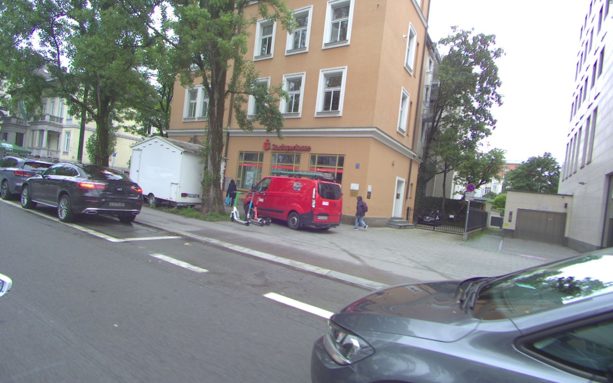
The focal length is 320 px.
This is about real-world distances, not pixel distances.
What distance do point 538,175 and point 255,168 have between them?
3224 inches

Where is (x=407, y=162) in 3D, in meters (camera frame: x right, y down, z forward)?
(6.69, -2.40, 21.10)

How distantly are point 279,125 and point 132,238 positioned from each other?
8.20 meters

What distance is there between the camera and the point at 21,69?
1622 cm

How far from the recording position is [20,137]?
4632 cm

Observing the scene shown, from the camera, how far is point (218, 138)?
43.0 ft

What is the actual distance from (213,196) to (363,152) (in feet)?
25.5

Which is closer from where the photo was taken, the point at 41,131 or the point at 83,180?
the point at 83,180

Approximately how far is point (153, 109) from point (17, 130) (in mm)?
30923

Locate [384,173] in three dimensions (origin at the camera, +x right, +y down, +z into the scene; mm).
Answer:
(4382, -1470, 17952)

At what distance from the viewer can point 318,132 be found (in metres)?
17.7

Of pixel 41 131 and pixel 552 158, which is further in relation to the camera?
pixel 552 158

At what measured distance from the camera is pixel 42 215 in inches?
364

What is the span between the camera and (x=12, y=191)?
1129 centimetres

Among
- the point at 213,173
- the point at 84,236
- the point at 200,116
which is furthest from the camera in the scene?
the point at 200,116

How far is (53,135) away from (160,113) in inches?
896

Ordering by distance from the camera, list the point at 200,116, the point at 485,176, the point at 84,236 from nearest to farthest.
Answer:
the point at 84,236 < the point at 200,116 < the point at 485,176

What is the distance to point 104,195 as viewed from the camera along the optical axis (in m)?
8.50

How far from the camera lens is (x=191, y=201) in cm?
1379

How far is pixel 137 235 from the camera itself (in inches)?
316

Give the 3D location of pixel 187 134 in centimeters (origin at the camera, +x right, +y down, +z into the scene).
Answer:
(-915, -483, 2395)

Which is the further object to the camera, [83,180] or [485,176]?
[485,176]

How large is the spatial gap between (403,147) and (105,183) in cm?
1583
